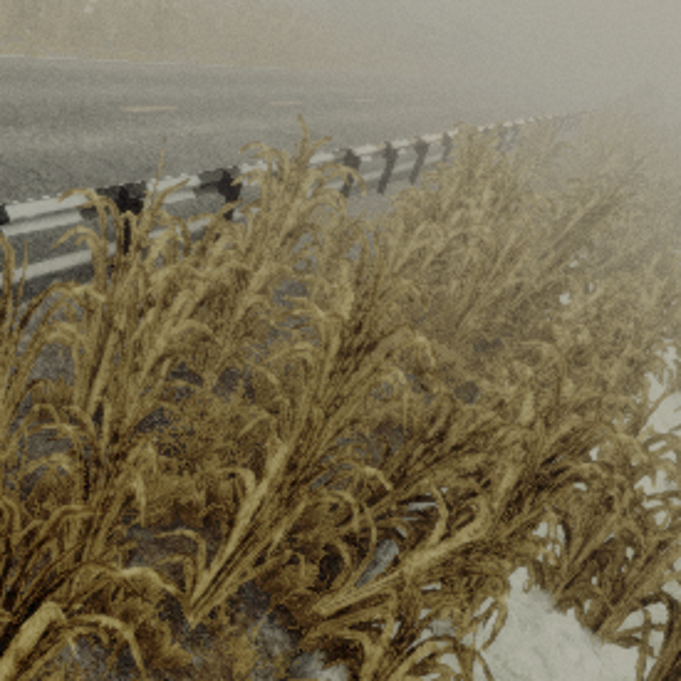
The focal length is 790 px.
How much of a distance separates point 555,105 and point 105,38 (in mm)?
34206

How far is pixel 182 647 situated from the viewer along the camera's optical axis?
4272 millimetres

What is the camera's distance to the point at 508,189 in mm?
10375

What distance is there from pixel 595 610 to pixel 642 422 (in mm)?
1586

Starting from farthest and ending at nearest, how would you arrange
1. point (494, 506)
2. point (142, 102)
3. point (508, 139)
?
point (508, 139) > point (142, 102) > point (494, 506)

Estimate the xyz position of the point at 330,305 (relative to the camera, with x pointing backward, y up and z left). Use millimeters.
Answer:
(-6374, 301, 121)

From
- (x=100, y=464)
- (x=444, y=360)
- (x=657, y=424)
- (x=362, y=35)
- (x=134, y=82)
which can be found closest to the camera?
(x=100, y=464)

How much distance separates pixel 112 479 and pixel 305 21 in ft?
110

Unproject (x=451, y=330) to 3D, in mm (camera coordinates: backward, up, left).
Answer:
(-8697, 153, -1080)

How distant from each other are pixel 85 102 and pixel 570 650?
1068 cm

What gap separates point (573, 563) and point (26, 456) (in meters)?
3.90

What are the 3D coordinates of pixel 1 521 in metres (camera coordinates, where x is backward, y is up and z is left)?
(-2.30, -0.54, 1.03)

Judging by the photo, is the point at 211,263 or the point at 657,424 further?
the point at 657,424

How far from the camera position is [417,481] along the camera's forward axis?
5.23 m

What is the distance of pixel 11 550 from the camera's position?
223 centimetres

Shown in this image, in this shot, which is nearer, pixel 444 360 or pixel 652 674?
pixel 652 674

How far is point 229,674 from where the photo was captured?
434cm

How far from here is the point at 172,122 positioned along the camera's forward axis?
13.4 metres

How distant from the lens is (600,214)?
41.3ft

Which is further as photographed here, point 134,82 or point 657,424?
point 134,82

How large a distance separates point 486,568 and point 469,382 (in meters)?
4.85
